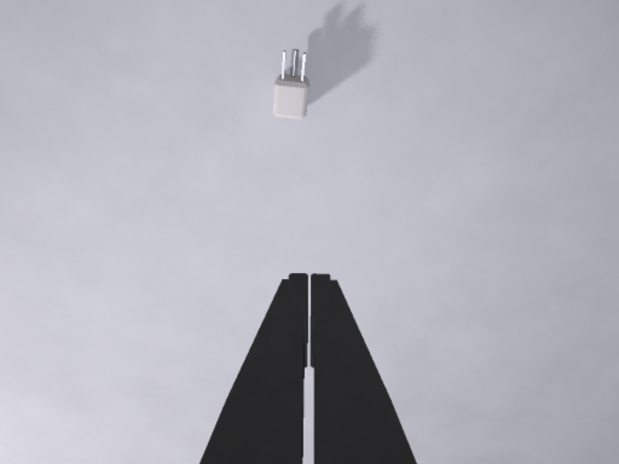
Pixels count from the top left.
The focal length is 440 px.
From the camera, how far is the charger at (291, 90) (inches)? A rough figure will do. Around 11 in.
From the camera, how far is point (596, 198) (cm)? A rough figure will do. Roughly 35 cm from the viewpoint.
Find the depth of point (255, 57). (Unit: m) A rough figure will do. Roughly 0.30 m from the viewpoint.
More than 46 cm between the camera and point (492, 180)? No
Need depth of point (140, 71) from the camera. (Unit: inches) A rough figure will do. The depth is 12 in.
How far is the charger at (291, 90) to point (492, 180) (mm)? Roughly 173 mm in a straight line.
